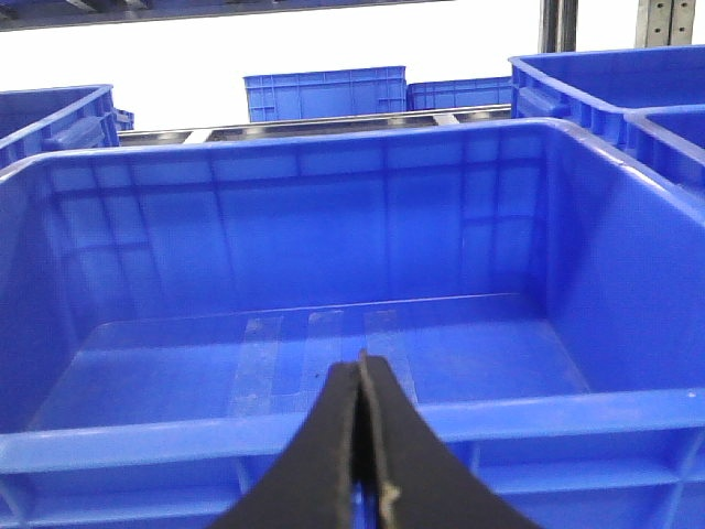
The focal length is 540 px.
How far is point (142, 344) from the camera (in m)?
0.457
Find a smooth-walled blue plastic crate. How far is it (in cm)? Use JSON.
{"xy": [366, 90], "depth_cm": 135.2}
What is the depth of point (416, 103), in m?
1.641
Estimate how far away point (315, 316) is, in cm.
47.5
